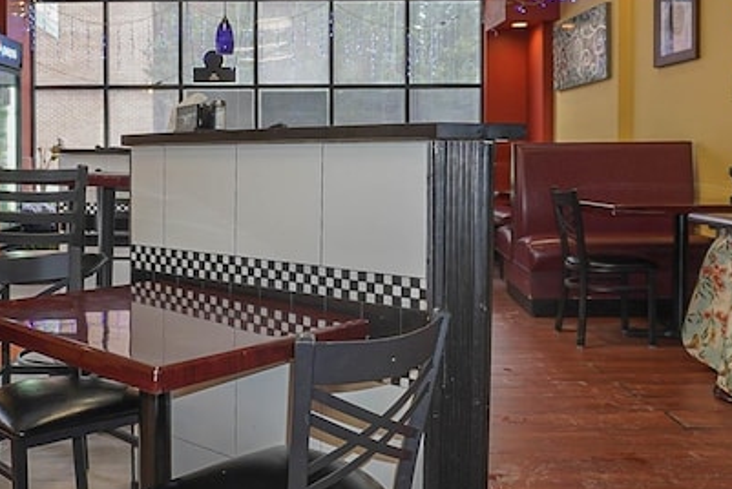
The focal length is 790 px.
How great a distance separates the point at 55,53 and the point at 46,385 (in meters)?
7.70

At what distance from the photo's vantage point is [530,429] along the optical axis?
353cm

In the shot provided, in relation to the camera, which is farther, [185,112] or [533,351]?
[533,351]

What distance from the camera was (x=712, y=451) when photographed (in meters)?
3.32

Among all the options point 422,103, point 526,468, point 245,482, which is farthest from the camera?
point 422,103

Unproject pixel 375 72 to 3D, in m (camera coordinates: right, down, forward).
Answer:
(0.10, -2.06, 9.31)

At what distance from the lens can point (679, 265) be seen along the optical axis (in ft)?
16.4

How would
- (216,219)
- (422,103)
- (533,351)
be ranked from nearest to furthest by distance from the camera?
(216,219), (533,351), (422,103)

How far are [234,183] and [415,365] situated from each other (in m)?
1.15

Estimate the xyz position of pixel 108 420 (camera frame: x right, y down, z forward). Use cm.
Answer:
(-70, 48, 213)

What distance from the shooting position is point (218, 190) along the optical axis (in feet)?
8.04

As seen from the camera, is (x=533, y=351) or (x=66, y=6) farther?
(x=66, y=6)

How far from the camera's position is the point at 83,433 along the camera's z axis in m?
2.10

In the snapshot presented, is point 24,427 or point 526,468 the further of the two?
point 526,468

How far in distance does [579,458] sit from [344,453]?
2036mm

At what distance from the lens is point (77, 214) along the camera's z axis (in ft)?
10.6

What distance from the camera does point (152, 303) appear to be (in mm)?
2138

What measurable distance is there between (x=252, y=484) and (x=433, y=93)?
818 cm

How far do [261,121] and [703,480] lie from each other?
23.1 feet

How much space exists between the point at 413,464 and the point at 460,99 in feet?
27.1

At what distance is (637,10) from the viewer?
7.10m

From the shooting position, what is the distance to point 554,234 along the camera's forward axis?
6.03m

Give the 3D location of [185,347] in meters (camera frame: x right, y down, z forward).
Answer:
(-0.37, 0.21, 1.60)
